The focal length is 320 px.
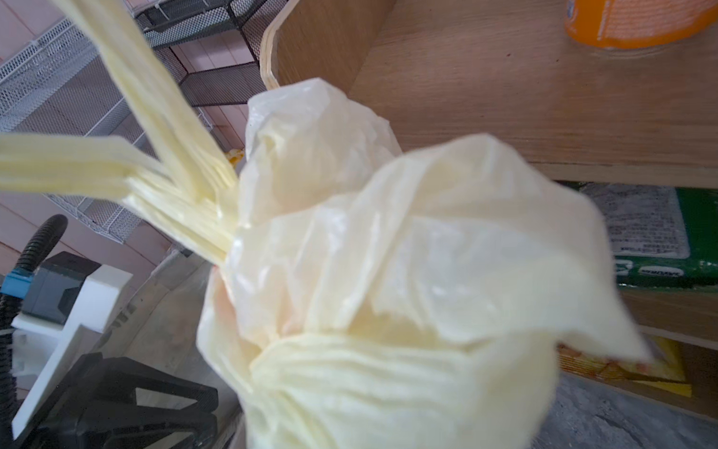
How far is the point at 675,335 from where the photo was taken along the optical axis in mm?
256

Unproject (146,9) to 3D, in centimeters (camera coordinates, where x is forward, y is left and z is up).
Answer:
(52.2, 39.1, 37.2)

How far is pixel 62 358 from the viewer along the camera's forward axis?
0.515 ft

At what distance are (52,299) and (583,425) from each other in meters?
0.481

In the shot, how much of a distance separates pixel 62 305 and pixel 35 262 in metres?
0.045

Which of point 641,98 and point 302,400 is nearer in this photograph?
point 302,400

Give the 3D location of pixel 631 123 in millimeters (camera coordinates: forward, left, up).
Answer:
(171, -127, 45)

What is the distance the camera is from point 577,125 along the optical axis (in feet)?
0.587

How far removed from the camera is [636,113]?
0.173m

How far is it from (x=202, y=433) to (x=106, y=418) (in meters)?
0.061

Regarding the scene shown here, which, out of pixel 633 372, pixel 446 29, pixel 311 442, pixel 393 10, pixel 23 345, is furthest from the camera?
pixel 633 372

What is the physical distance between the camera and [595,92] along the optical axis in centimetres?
18.7

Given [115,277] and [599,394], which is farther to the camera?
[599,394]

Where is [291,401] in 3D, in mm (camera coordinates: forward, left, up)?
(78, 17, -40)

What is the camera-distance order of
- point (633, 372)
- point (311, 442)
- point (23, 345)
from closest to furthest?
point (311, 442)
point (23, 345)
point (633, 372)

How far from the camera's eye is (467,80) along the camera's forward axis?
0.224 m

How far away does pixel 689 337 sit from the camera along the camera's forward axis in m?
0.253

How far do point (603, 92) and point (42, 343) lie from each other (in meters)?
0.331

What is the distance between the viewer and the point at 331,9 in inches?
8.94

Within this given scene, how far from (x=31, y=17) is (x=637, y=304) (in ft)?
3.034

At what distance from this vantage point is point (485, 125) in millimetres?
197

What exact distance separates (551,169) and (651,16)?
80mm

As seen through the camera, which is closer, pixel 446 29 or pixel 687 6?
pixel 687 6
